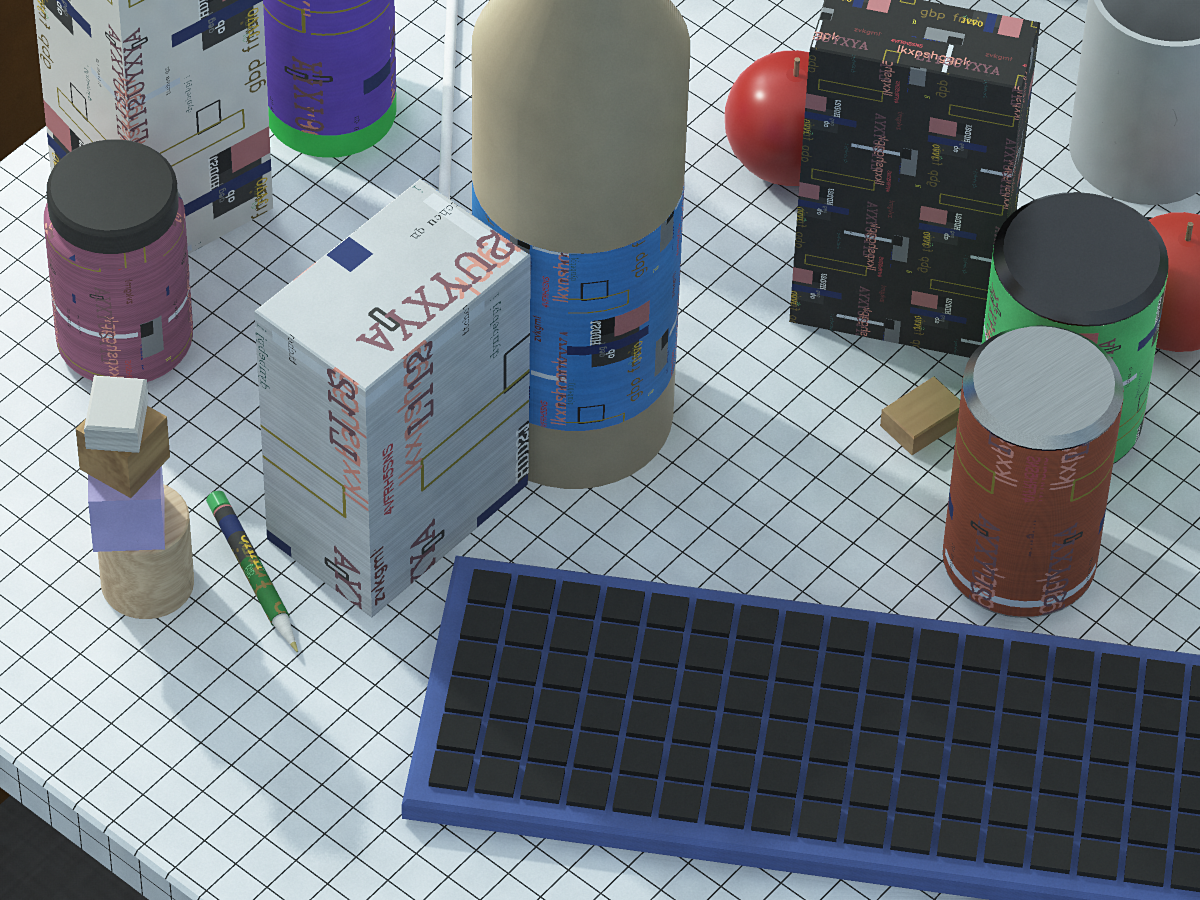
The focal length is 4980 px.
If I'm looking through this camera, how far away is the pen @ column 251, row 565, in meters?
2.11 meters.

If I'm looking through this camera, how far away is point column 1130, row 352, in meters?
2.10 meters.

Looking at this photo, what's the depth of the block @ column 921, row 415, in meters?
2.16 meters.

